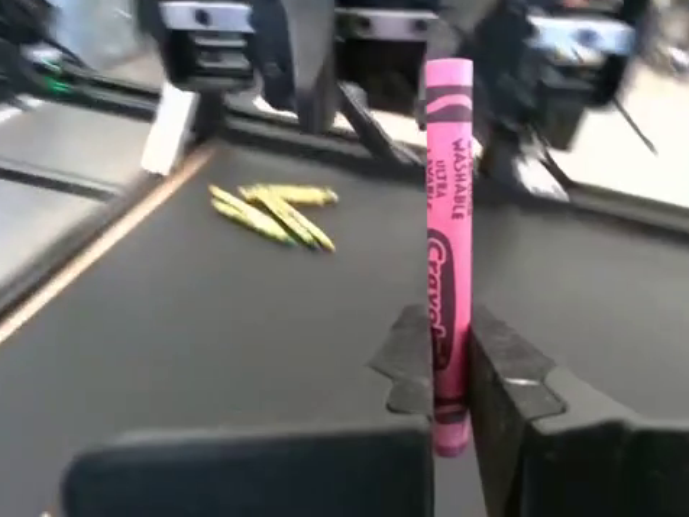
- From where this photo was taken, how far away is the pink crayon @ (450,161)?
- Looks like 9.0 centimeters.
